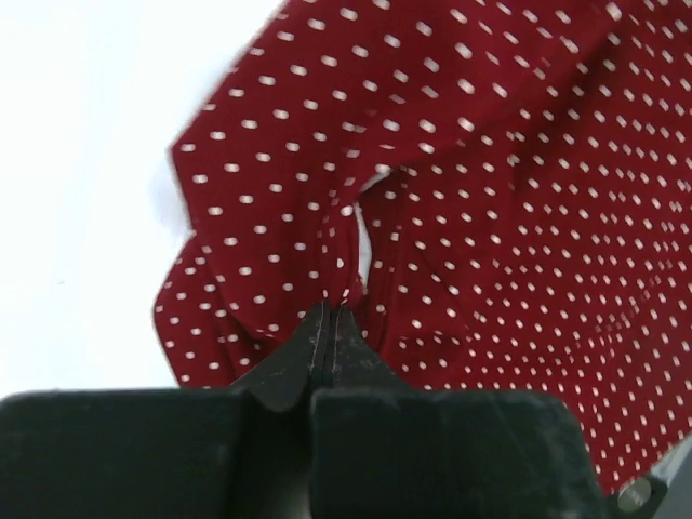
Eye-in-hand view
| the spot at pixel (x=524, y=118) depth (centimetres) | 19.0 |
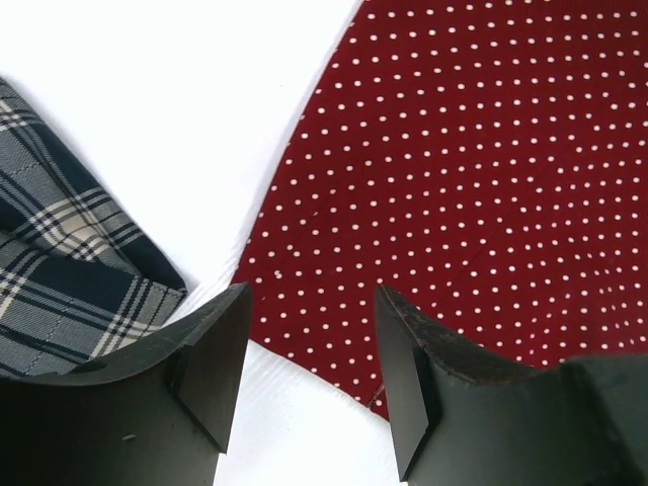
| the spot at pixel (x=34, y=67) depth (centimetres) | 23.4 |
